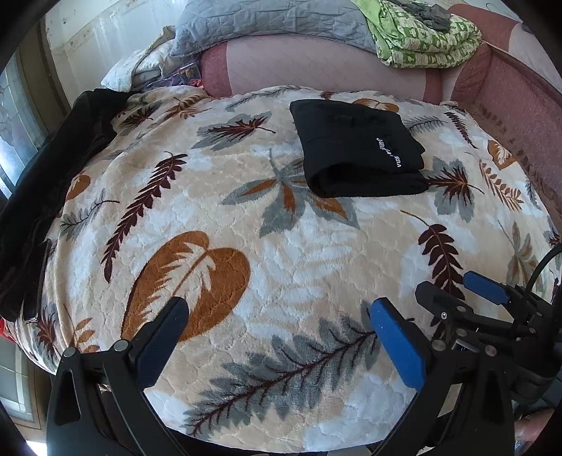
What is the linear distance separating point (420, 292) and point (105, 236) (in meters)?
0.361

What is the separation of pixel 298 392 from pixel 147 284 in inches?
7.07

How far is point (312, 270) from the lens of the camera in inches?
7.78

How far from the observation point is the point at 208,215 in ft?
0.802

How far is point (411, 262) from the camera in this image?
0.195m

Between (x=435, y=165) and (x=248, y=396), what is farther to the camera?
(x=435, y=165)

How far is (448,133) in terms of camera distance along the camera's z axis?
0.346 m

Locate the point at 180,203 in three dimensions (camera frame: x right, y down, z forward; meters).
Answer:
(-0.130, -0.041, 0.259)

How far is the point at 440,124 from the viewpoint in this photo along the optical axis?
1.226 feet

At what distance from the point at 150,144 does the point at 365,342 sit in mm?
455

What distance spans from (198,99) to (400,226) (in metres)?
0.593

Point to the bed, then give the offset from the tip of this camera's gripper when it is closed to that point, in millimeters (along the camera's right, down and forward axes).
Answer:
[266, 266], offset (-12, -5, 72)

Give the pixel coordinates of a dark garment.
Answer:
[52, 182]

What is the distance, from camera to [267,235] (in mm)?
225

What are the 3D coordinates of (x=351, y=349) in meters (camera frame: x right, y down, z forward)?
(0.059, 0.094, 0.153)

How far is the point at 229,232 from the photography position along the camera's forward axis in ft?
0.752

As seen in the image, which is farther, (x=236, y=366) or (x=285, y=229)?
(x=285, y=229)

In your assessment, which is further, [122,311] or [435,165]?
[435,165]

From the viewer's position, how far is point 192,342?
0.161m
